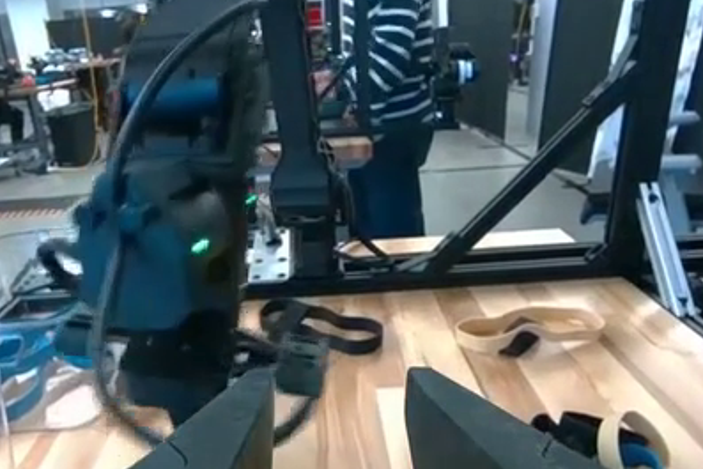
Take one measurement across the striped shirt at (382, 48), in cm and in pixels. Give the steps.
Physical size ≈ 22.7 cm
Edge pixels: (342, 48), (432, 48)
Size in pixels = 432 - 342 = 90 px
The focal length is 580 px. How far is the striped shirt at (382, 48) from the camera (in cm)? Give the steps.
Distance = focal length * physical size / size in pixels = 580 * 22.7 / 90 = 146.3 cm
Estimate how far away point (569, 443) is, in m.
0.38
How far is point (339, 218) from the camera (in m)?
0.66
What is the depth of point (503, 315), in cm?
57.2
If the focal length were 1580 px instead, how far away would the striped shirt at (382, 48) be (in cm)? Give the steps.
Distance = focal length * physical size / size in pixels = 1580 * 22.7 / 90 = 398.5 cm
